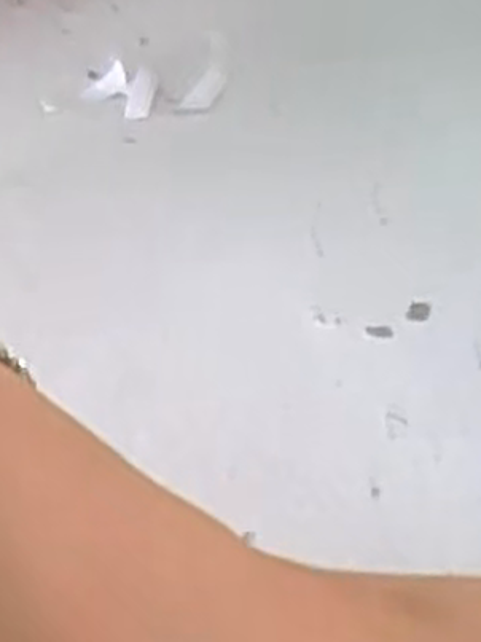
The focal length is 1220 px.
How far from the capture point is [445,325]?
0.42 meters

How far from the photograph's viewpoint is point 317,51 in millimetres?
549

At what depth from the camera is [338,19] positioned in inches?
22.26

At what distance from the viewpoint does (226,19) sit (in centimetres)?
57.4

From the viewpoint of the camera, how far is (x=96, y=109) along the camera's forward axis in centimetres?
51.1

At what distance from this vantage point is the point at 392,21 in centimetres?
56.2

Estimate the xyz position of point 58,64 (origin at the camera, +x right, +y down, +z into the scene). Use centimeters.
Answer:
(-8.0, -11.2, 53.2)

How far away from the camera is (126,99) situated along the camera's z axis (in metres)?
0.51

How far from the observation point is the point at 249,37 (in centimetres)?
56.2

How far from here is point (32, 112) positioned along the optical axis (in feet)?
1.66
